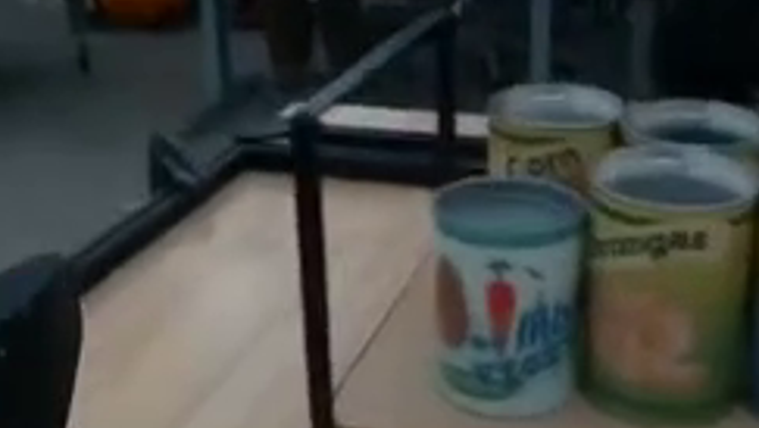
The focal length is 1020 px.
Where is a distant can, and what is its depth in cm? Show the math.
Position in the image: (673, 273)
Edges: (662, 416), (677, 147)
Span in the image = √((677 − 662)² + (416 − 147)²) = 269 px
Physical span ≈ 11.1 cm
Distance from the camera = focal length × physical span ÷ span in the image = 1020 × 11.1 ÷ 269 = 42.1 cm
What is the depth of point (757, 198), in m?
0.40
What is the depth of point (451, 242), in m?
0.41
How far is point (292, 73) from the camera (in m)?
3.94
